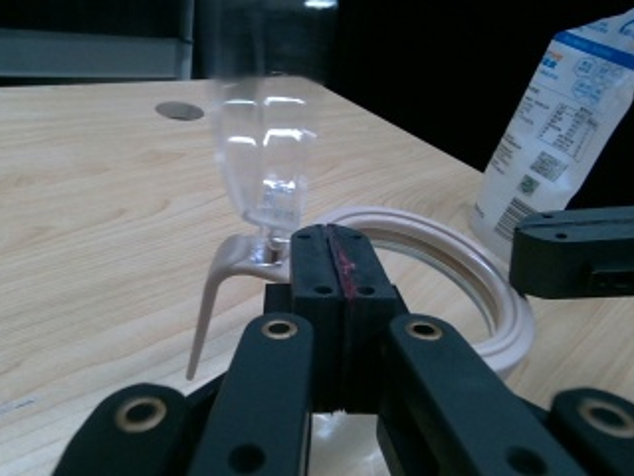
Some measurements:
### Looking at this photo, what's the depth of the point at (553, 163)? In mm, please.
Somewhere near 315 millimeters.

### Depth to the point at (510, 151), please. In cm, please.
The depth is 33.8 centimeters.

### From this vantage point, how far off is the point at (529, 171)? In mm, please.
326 millimeters or so.

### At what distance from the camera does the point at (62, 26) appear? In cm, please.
The point at (62, 26) sits about 137.8 centimeters away.

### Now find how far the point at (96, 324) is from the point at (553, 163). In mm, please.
Roughly 311 millimeters.

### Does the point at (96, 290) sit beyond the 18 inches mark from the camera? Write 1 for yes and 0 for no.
0

